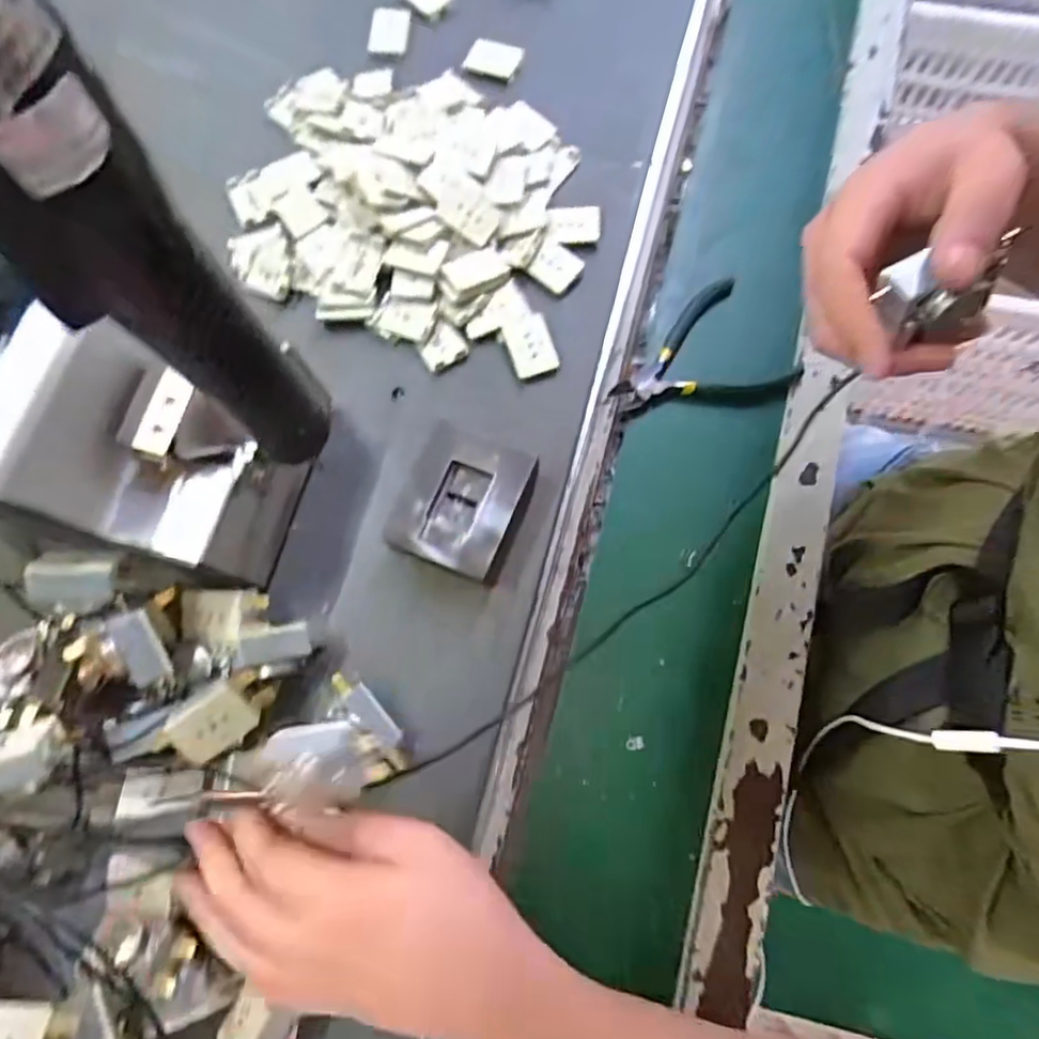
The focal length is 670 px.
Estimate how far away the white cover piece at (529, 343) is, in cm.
43.3
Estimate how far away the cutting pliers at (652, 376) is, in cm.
46.0
